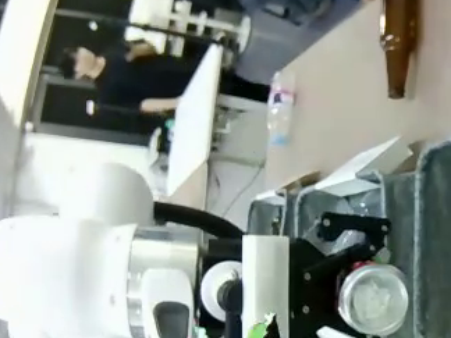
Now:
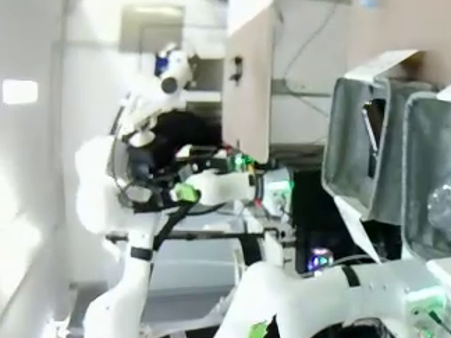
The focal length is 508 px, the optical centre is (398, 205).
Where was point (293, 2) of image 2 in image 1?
[228, 168]
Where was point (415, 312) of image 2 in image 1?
out of view
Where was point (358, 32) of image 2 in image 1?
[272, 169]
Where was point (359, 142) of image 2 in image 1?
hidden
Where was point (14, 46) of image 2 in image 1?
out of view
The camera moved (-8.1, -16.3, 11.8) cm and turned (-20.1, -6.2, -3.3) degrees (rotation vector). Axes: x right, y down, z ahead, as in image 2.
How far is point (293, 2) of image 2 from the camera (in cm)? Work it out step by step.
In image 1: (228, 168)
Lens distortion: too large to triangulate
Depth by eye ~ 267.5 cm
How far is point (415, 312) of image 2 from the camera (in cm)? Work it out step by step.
In image 1: out of view, so can't triangulate
Depth by eye ~ 101.9 cm
